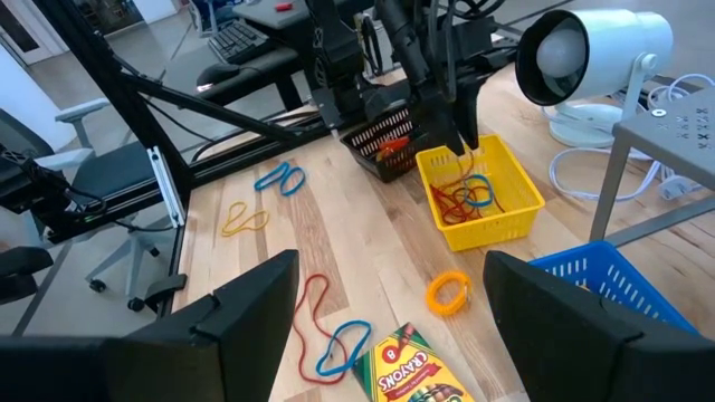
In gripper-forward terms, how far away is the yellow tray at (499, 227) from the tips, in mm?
About 268 millimetres.
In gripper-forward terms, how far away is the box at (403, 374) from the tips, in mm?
About 158 millimetres.
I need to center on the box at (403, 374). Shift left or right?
Right.
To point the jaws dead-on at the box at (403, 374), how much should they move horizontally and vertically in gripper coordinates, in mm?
Right 32 millimetres / down 208 millimetres.
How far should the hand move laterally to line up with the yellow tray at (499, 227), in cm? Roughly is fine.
Right 15 centimetres.
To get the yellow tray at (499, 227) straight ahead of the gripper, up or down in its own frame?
Down.
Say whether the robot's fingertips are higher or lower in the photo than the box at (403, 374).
Higher.
